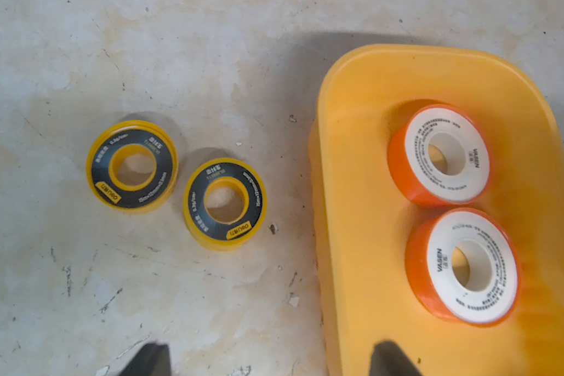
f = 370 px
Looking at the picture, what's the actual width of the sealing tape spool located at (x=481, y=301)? 72 mm
